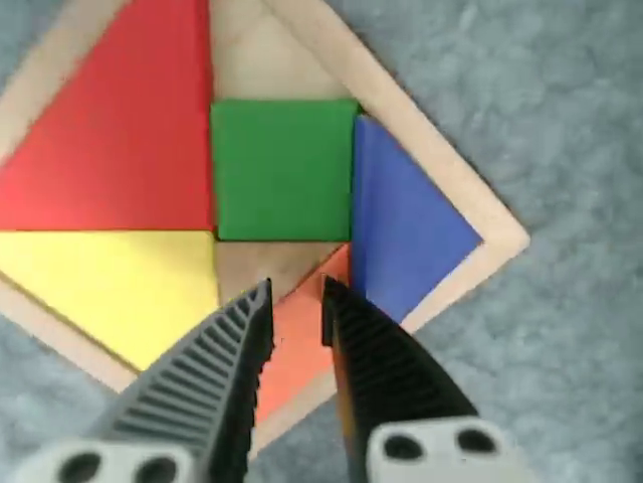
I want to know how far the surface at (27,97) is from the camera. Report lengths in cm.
Approximately 10.7 centimetres.
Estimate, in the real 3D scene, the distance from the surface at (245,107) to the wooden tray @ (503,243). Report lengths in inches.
Approximately 2.9 inches.
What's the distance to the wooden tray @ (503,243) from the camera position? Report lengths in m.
Approximately 0.120 metres.
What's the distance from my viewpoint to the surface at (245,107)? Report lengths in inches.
Approximately 4.2 inches.
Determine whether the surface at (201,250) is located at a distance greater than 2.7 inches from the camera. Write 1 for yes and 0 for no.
1
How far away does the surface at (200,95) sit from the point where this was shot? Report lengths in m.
Approximately 0.106 metres.
